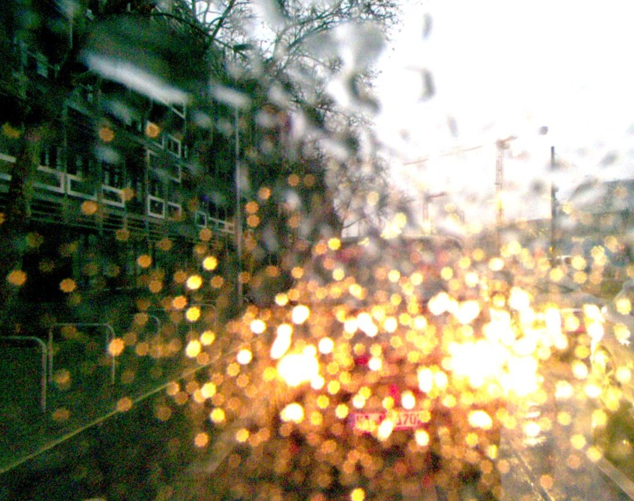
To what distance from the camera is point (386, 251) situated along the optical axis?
213 inches

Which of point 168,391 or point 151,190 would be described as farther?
point 151,190

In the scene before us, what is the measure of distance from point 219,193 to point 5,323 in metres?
31.2

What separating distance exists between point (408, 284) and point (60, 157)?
20916 millimetres

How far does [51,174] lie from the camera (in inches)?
879

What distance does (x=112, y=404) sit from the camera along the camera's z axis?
24.4 feet

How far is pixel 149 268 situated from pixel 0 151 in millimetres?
12675

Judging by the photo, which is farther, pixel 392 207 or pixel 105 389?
pixel 392 207

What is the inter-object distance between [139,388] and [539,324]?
6.76m

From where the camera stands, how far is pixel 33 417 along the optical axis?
6229mm

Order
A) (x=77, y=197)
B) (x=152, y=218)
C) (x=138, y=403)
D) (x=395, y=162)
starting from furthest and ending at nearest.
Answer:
(x=395, y=162) → (x=152, y=218) → (x=77, y=197) → (x=138, y=403)

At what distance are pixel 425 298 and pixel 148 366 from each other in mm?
6856

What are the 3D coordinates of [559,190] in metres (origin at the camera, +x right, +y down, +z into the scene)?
(17.10, -4.16, 34.99)

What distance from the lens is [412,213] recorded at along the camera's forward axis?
61311 mm

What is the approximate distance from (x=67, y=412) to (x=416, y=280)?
4.68 meters

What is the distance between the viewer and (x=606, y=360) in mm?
4892

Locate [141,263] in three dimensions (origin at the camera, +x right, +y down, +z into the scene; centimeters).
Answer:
(-959, 84, 3282)

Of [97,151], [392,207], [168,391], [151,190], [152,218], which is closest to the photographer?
[168,391]

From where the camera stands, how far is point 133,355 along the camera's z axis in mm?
11411

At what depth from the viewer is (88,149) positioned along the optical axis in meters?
27.3

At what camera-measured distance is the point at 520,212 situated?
40.6 m

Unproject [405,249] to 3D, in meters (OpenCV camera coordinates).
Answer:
(0.94, -0.01, 5.30)

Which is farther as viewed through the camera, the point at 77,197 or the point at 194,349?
the point at 77,197
